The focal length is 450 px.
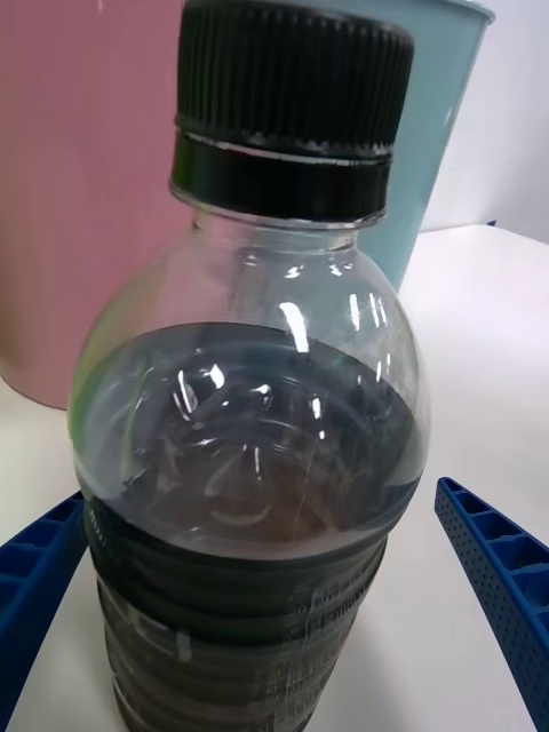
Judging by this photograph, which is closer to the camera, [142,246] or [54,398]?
[142,246]

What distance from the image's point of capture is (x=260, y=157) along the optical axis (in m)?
0.073

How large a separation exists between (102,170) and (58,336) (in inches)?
3.47

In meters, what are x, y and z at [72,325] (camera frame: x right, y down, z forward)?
(-0.101, -0.022, 0.225)

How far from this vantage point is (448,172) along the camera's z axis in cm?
62.1

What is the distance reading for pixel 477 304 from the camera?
0.466 metres

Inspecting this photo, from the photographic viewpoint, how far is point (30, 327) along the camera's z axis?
22.9 cm

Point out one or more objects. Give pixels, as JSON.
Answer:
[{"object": "bottle", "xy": [246, 459]}]

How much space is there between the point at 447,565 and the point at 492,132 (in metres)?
0.647

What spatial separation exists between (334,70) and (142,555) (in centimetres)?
8.3

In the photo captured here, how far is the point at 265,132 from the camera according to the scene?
2.77 inches

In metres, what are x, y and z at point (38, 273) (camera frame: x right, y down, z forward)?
(-0.110, -0.044, 0.210)

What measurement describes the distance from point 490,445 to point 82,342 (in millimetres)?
244

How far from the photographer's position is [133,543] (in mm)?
77

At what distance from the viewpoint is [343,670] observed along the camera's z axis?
160mm

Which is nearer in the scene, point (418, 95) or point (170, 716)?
point (170, 716)

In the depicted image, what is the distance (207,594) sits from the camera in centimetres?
7.5

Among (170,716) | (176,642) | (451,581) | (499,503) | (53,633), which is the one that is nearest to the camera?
(176,642)
